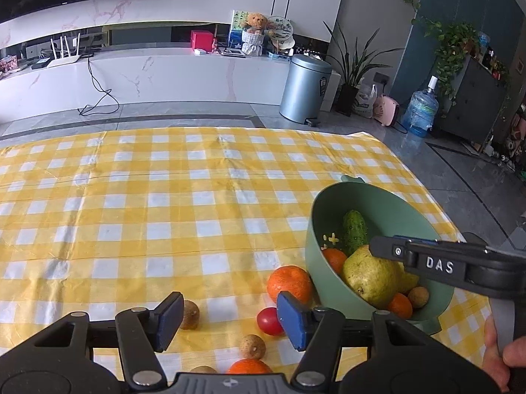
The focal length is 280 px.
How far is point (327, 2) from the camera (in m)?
1.338
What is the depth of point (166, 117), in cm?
138.5
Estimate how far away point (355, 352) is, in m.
0.253
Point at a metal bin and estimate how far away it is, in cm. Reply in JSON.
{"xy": [305, 89], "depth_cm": 139.0}
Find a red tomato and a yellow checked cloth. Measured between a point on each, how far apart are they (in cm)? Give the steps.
Red tomato: pixel (270, 321), depth ≈ 25.2 cm
Yellow checked cloth: pixel (117, 225), depth ≈ 33.0 cm
Difference across the image ≈ 20.2 cm
Depth difference = 33.0 − 25.2 = 7.8 cm
Straight-line distance = √(difference across the image² + depth difference²) = √(20.2² + 7.8²) = 21.7 cm
